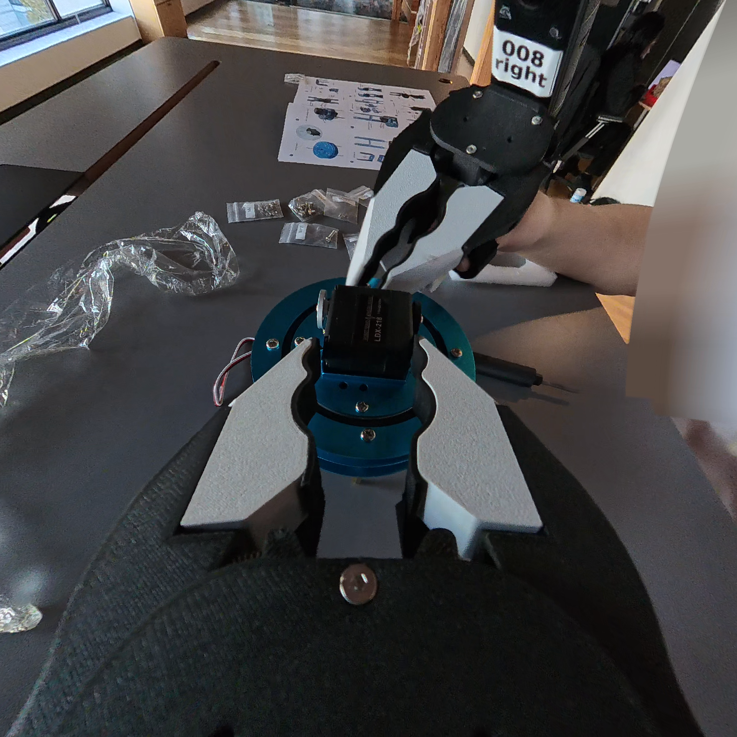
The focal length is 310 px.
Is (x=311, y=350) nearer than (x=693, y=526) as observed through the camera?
Yes

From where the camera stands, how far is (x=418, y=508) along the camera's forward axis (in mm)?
74

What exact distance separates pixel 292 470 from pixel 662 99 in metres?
3.739

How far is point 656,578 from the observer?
0.186m

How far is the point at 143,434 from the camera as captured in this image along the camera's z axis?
0.205m

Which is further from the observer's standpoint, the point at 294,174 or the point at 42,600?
the point at 294,174

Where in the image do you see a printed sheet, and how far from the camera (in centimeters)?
[351,119], 51.7 centimeters

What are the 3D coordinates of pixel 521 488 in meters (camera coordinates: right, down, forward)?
(0.034, 0.027, 0.069)

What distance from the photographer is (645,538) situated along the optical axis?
0.653ft

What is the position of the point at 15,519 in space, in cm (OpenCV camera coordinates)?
(-19.6, 8.4, 17.1)

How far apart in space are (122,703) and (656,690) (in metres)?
0.071

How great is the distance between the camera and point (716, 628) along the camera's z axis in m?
0.175

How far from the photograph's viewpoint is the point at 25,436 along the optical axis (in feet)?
0.647

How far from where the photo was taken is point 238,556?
62 millimetres

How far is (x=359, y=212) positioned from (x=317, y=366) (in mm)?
324

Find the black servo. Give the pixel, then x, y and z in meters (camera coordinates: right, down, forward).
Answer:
[369, 337], at (0.000, -0.014, 0.140)

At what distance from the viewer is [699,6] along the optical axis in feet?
10.696

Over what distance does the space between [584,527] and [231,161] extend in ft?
1.778

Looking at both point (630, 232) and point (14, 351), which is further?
point (630, 232)
